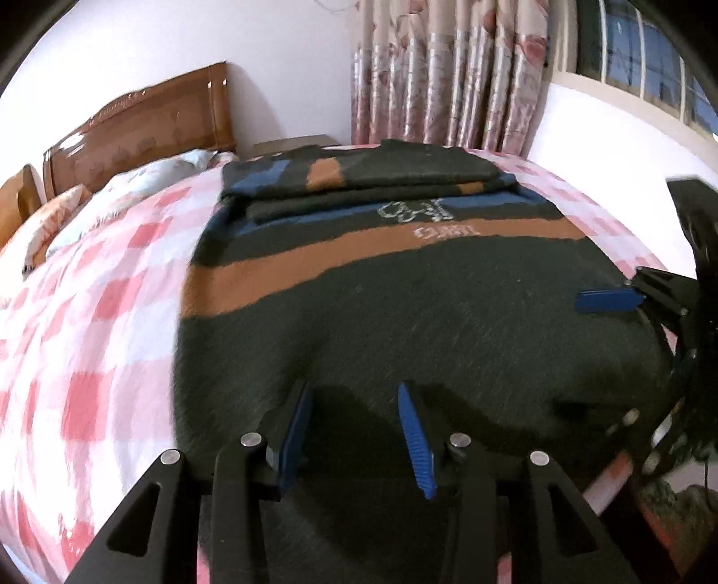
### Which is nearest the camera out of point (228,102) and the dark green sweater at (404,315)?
The dark green sweater at (404,315) is in front.

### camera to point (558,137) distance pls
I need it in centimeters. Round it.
43 centimeters.

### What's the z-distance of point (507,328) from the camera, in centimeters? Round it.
About 15 centimeters from the camera.

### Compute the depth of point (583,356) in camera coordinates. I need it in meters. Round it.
The depth is 0.13 meters.

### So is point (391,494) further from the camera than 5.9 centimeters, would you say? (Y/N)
Y

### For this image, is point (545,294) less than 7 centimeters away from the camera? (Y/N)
N

